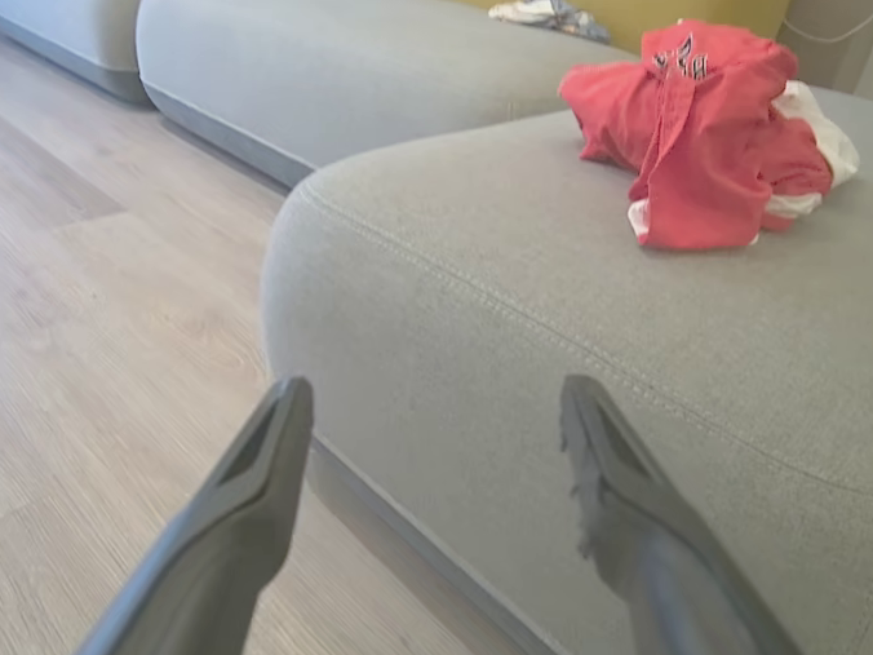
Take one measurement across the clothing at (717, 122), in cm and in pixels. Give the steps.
Physical span ≈ 13.1 cm
Opposite edges: (638, 175), (794, 72)
Span in the image = sqrt((794 - 638)^2 + (175 - 72)^2) = 187 px
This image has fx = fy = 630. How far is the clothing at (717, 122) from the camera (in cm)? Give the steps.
Depth = focal length * physical span / span in the image = 630 * 13.1 / 187 = 44.1 cm
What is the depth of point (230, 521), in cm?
7.7
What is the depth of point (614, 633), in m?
0.396
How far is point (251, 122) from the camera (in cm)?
127.8
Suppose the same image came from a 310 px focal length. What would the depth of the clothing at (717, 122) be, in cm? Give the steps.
Depth = focal length * physical span / span in the image = 310 * 13.1 / 187 = 21.7 cm
